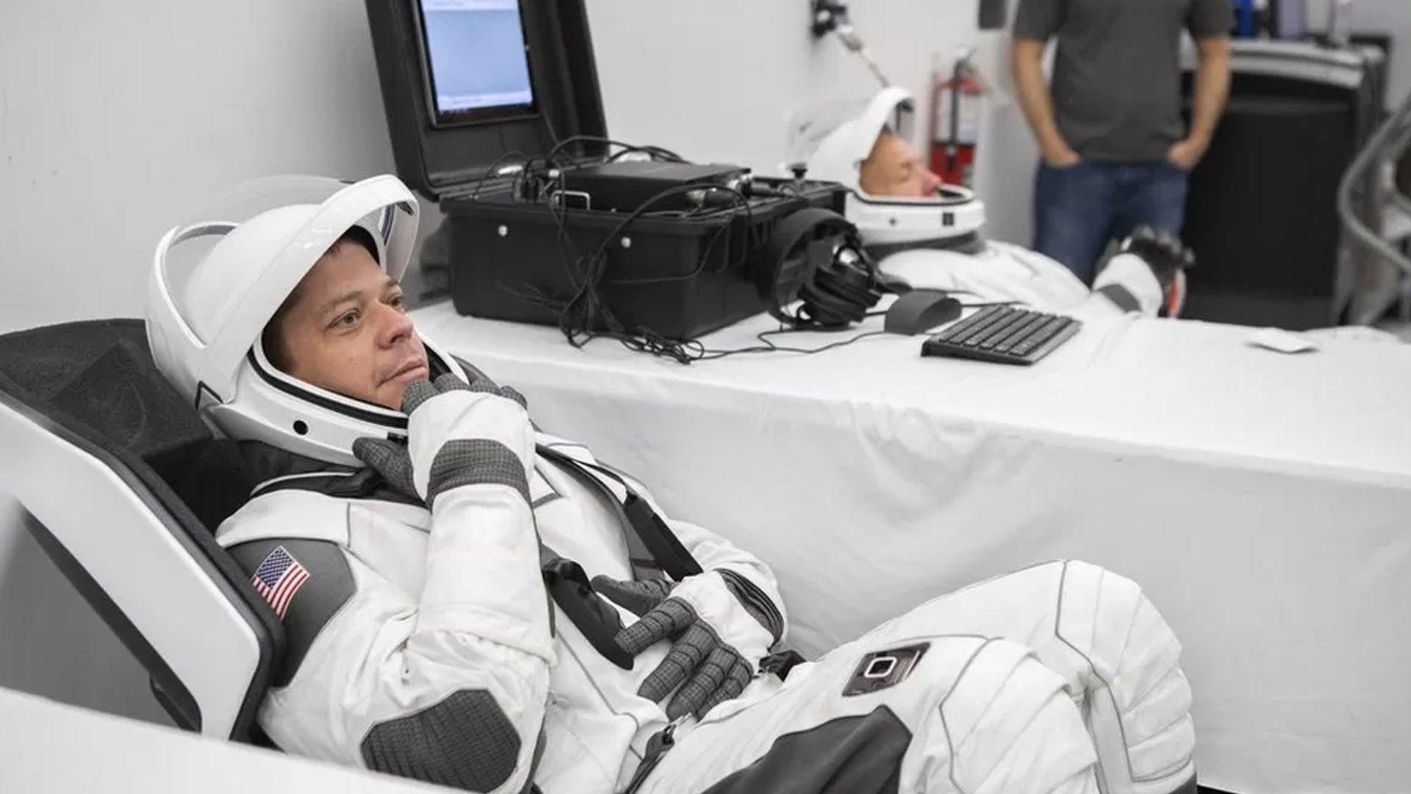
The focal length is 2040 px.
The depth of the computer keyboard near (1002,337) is 2.905 m.
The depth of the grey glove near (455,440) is 2.207 m.
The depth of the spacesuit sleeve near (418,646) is 2.052 m.
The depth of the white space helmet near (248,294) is 2.240 m.
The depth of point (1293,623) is 2.438 m.
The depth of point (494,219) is 2.979 m.
